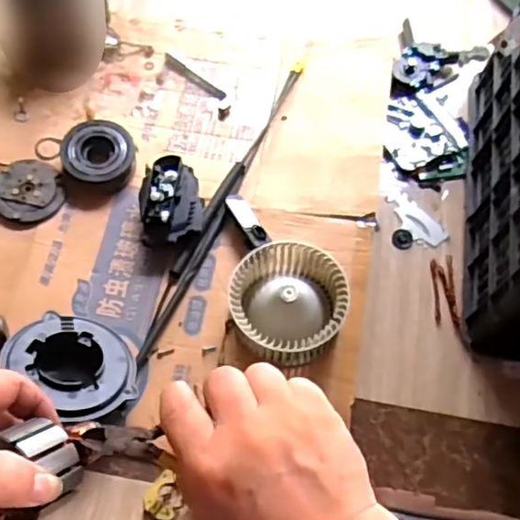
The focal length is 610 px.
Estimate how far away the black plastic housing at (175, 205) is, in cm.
83.9
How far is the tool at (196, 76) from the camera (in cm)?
97.2
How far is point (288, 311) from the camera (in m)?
0.73
